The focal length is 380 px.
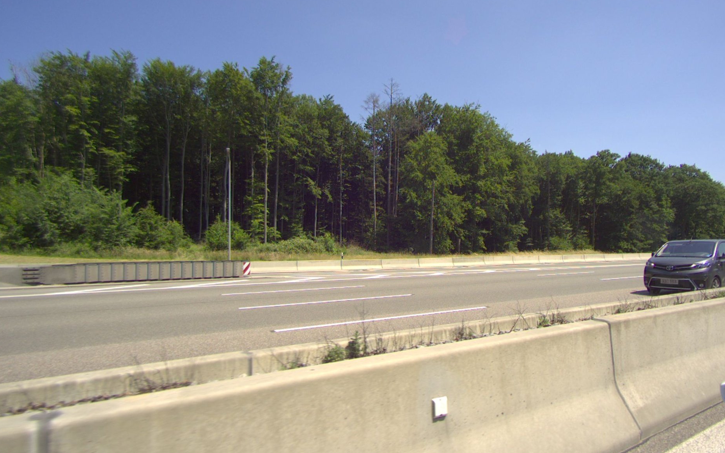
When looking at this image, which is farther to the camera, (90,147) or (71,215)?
(90,147)

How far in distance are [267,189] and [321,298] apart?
205 ft

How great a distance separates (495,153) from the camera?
66.3 meters

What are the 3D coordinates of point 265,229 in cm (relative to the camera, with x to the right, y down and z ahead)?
(-1602, 56, 6367)

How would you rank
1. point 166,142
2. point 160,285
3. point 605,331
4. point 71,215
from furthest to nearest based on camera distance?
1. point 166,142
2. point 71,215
3. point 160,285
4. point 605,331

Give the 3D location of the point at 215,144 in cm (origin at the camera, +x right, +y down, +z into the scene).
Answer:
(-2495, -1345, 6563)

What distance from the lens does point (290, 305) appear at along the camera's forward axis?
35.1ft

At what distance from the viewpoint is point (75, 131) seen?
5918 cm

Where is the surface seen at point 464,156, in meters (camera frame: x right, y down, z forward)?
(17.45, -11.49, 65.55)

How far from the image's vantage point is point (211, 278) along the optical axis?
64.4ft

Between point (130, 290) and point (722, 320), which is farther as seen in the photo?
point (130, 290)

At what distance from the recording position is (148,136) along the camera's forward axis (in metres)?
67.5

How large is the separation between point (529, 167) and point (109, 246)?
240 feet

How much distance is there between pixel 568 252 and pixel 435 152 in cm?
2371

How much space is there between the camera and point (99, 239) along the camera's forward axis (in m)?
37.4

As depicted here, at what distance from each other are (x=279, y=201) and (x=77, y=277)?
158 ft

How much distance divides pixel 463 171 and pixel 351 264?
131ft

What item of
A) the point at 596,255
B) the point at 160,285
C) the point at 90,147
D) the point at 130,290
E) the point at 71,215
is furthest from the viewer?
the point at 90,147

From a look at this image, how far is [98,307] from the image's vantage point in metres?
10.4

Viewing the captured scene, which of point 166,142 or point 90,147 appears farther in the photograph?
point 166,142

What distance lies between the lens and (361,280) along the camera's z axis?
58.1 feet

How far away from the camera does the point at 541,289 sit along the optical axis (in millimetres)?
13859

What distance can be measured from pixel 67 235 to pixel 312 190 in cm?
4212
